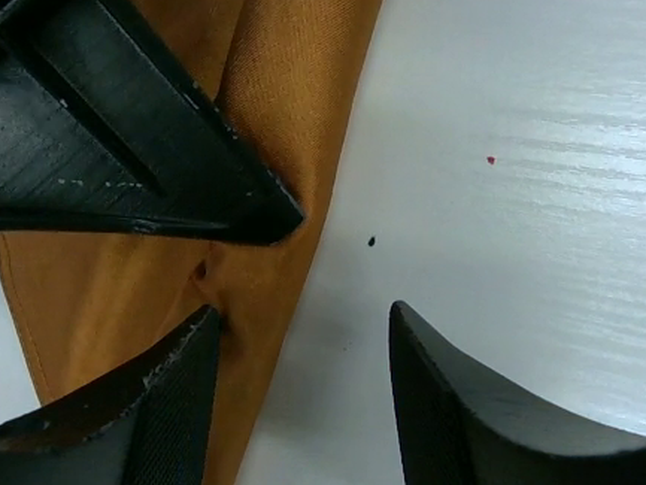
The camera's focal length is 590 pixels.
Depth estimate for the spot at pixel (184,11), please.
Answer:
Somewhere near 18.7 centimeters.
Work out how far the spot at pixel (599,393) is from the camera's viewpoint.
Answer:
Somewhere near 15.1 centimeters.
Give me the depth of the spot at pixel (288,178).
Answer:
Somewhere near 16.1 centimeters.
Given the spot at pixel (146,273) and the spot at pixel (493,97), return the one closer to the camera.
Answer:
That's the spot at pixel (493,97).
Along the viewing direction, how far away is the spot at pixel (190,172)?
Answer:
It's 13.9 centimeters away.
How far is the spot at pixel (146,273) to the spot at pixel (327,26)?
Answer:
Looks like 9.5 centimeters.
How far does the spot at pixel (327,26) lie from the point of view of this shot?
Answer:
Its depth is about 15.8 centimeters.
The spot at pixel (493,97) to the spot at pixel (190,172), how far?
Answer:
Around 8.4 centimeters, point to point.
